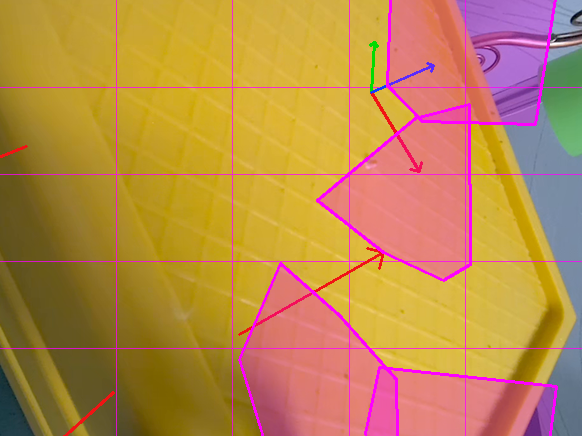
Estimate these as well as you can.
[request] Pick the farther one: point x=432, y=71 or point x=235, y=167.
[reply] point x=432, y=71
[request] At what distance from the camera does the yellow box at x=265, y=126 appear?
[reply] 10.6 cm
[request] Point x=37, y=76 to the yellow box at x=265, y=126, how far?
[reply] 5.5 cm
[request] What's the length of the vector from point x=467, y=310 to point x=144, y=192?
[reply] 11.8 cm
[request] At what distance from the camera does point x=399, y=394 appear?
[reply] 12.1 cm
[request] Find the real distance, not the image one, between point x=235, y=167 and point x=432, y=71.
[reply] 10.2 cm
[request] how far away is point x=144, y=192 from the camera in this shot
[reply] 7.9 cm
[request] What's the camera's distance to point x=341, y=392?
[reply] 10.6 cm
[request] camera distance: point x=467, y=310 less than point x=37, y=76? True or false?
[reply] false
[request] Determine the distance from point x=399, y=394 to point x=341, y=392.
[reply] 2.3 cm
